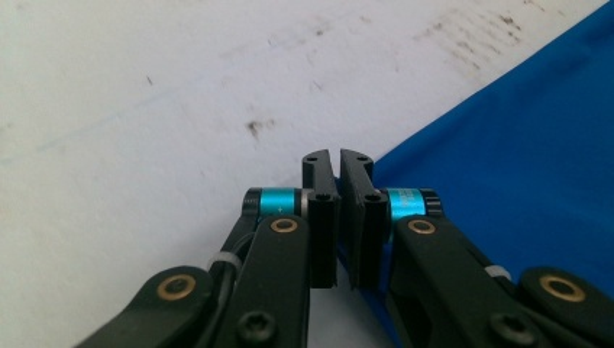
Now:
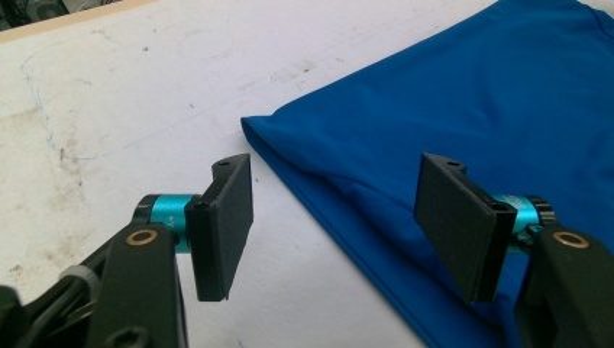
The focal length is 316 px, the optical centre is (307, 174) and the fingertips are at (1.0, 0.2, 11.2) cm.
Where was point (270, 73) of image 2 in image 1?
[267, 33]
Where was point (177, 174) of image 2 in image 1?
[127, 203]
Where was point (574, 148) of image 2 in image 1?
out of view
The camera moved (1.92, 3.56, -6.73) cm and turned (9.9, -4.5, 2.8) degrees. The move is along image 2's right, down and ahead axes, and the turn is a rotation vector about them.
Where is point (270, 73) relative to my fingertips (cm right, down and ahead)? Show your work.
Same point in image 1: (267, 33)
Lens distortion: small
Without the rotation = (267, 33) rotated by (-9.9, 4.5, -2.8) degrees = (289, 96)
Disparity in y = 96 - 73 = 23 px
Pixels from centre = 96 - 174 = -78 px
Depth = (focal length * move down - pixels from centre * move ahead) / disparity = (316 * 3.56 - (-78) * (-6.73)) / 23 = (1124.96 - 524.94) / 23 = 600.02 / 23 = 26.1 cm
Right of the camera = (x - centre x) * depth / focal length = (270 - 307) * 26.1 / 316 = -3.1 cm
Down from the camera = (y - centre y) * depth / focal length = (73 - 174) * 26.1 / 316 = -8.3 cm
Offset = (right, down, depth) - fingertips = (-3.1, -8.3, 26.1) - (1.0, 0.2, 11.2) = (-4.1, -8.5, 14.9) cm
Between the fingers? no
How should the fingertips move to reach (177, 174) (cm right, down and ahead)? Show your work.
Same point in image 1: (127, 203)
Lens distortion: small
Without the rotation = (127, 203) rotated by (-9.9, 4.5, -2.8) degrees = (156, 265)
Disparity in y = 265 - 174 = 91 px
Pixels from centre = 265 - 174 = 91 px
Depth = (focal length * move down - pixels from centre * move ahead) / disparity = (316 * 3.56 - 91 * (-6.73)) / 91 = (1124.96 - (-612.43)) / 91 = 1737.39 / 91 = 19.1 cm
Right of the camera = (x - centre x) * depth / focal length = (177 - 307) * 19.1 / 316 = -7.9 cm
Down from the camera = (y - centre y) * depth / focal length = (174 - 174) * 19.1 / 316 = 0.0 cm
Offset = (right, down, depth) - fingertips = (-7.9, 0.0, 19.1) - (1.0, 0.2, 11.2) = (-8.9, -0.2, 7.9) cm
Between the fingers? no
